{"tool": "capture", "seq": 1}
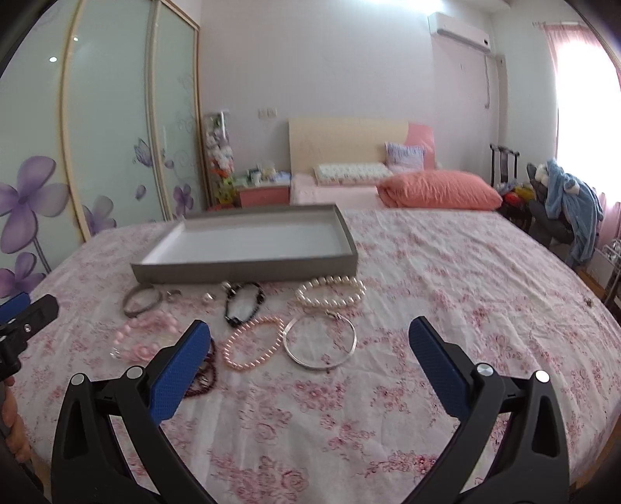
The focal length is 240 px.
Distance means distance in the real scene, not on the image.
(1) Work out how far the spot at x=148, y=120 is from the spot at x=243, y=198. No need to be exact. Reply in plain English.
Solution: Between the spot at x=148, y=120 and the spot at x=243, y=198, the distance is 1.1 meters.
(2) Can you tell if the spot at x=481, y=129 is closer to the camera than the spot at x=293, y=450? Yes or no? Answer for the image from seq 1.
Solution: no
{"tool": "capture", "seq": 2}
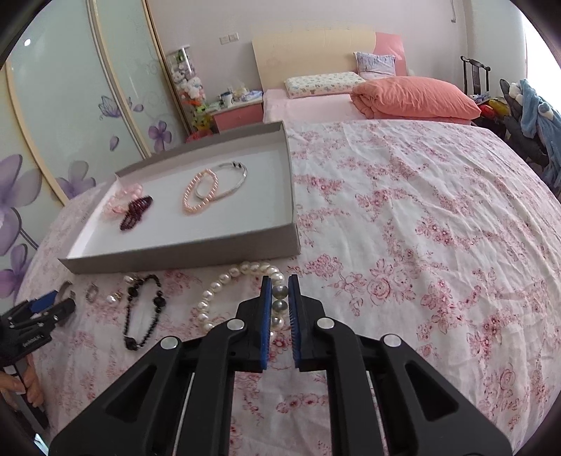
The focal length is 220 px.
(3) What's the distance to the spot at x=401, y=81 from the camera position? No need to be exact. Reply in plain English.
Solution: The depth of the spot at x=401, y=81 is 0.8 meters.
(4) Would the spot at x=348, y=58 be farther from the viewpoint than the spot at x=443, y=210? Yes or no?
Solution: yes
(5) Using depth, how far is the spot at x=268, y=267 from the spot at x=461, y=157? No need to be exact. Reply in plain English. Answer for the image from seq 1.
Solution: In the real scene, the spot at x=268, y=267 and the spot at x=461, y=157 are separated by 2.8 meters, point to point.
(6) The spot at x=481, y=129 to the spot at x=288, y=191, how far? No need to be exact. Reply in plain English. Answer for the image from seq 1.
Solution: Taking depth into account, the spot at x=481, y=129 and the spot at x=288, y=191 are 2.4 meters apart.
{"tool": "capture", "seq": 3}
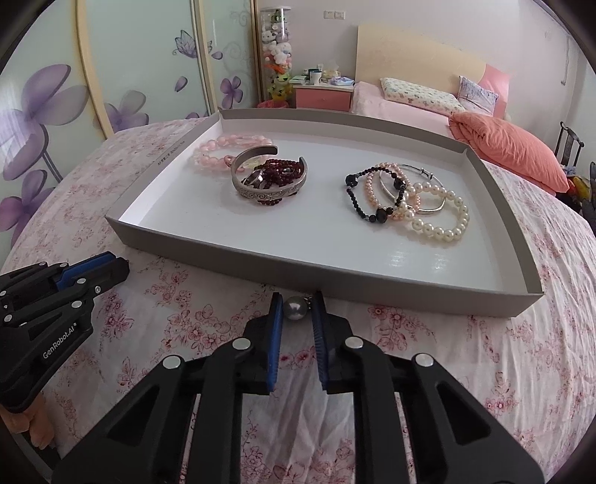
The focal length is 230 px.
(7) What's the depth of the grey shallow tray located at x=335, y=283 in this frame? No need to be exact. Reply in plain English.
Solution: Relative to the camera, the grey shallow tray located at x=335, y=283 sits at a depth of 0.1 meters.
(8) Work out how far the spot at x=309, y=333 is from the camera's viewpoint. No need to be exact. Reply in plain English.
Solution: From the lens, the spot at x=309, y=333 is about 0.1 meters away.
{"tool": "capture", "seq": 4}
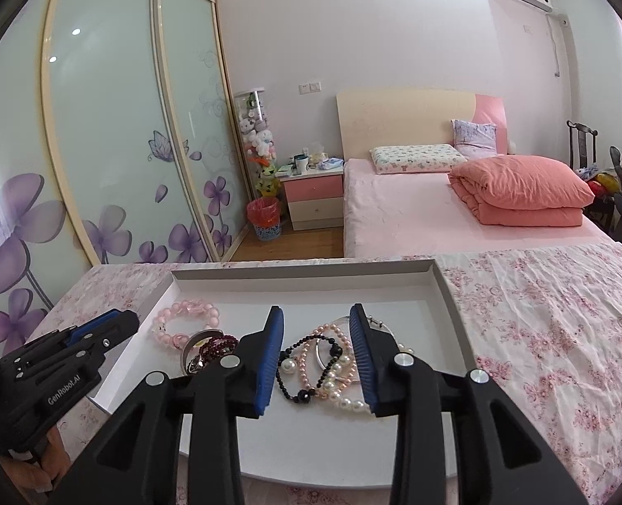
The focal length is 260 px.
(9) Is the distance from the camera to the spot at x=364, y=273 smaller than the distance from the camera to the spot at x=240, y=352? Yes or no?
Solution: no
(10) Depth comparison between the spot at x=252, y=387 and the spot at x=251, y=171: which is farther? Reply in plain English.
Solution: In this photo, of the spot at x=252, y=387 and the spot at x=251, y=171, the more distant one is the spot at x=251, y=171.
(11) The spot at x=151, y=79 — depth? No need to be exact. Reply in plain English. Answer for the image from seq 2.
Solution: The spot at x=151, y=79 appears at a camera distance of 1.3 meters.
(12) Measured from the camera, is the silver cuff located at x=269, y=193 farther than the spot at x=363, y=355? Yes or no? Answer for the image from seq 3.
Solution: yes
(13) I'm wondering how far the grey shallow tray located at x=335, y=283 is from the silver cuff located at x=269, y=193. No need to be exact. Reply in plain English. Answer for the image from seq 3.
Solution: Going straight from the silver cuff located at x=269, y=193 to the grey shallow tray located at x=335, y=283 covers 0.1 meters.
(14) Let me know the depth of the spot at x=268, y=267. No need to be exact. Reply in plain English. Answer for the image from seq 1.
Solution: Measured from the camera, the spot at x=268, y=267 is 0.3 meters away.
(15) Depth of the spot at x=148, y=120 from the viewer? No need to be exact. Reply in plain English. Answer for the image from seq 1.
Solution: Along the camera's viewing axis, the spot at x=148, y=120 is 1.1 meters out.
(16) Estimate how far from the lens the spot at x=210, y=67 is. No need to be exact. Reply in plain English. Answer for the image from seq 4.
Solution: The range from the camera to the spot at x=210, y=67 is 1.5 meters.
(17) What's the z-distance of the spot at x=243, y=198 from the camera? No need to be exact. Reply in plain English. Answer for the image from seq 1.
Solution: The range from the camera to the spot at x=243, y=198 is 2.0 meters.
